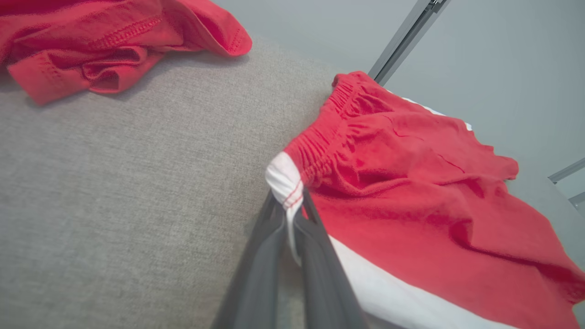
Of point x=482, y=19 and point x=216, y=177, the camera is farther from point x=482, y=19.
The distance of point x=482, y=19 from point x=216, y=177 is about 28.8 inches.
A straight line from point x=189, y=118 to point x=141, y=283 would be 3.8 inches long.
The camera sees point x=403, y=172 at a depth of 5.9 inches.
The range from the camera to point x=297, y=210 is 3.2 inches.
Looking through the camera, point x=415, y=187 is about 5.7 inches away.
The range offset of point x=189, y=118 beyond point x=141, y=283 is 2.2 inches.
